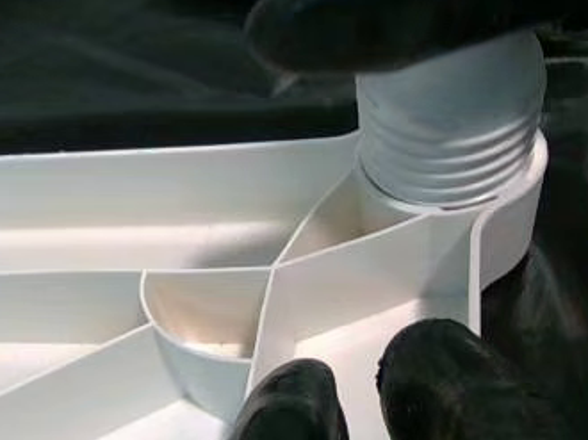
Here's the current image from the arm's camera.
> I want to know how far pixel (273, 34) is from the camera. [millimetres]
144 millimeters
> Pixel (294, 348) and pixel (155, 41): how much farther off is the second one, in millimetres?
134 millimeters
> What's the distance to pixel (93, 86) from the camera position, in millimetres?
303 millimeters
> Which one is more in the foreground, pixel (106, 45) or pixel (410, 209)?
Pixel (410, 209)
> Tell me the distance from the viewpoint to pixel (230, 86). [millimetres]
290 millimeters
